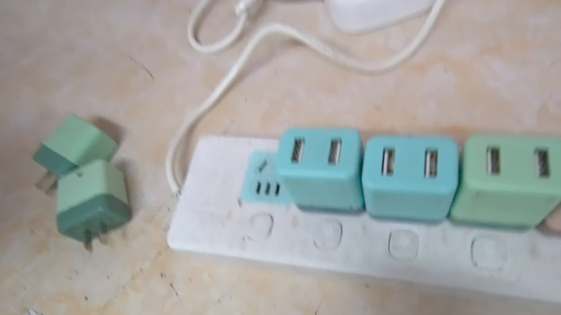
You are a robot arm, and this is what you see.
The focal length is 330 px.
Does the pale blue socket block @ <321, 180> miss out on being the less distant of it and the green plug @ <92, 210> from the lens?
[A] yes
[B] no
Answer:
[B]
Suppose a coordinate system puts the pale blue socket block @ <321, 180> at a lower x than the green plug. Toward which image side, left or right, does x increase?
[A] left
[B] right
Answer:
[A]
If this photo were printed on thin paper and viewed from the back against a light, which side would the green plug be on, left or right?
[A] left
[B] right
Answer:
[B]
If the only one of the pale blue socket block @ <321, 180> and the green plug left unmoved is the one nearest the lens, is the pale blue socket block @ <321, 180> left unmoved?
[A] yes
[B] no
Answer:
[A]
